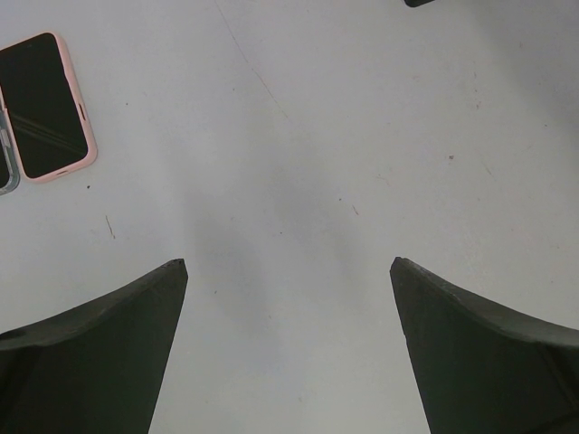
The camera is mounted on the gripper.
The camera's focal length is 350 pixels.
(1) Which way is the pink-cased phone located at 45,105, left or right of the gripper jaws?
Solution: Left, I think.
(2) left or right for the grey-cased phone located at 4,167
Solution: From what I can see, left.
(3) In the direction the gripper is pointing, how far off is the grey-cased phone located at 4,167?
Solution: 7 inches in the pointing direction.
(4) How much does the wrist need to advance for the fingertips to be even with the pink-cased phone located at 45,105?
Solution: That'd be 9 inches.
